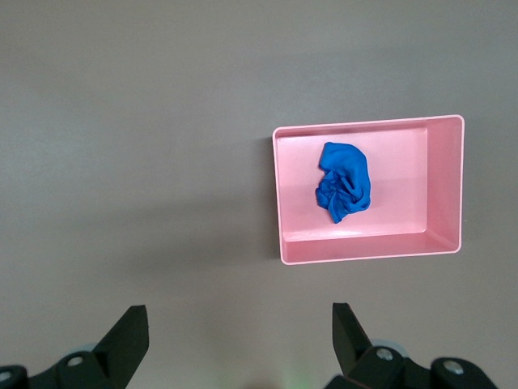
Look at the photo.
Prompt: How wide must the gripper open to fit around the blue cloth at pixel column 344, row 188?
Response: 0.09 metres

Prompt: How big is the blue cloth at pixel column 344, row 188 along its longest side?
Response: 0.14 metres

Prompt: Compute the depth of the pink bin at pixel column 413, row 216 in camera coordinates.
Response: 0.64 metres

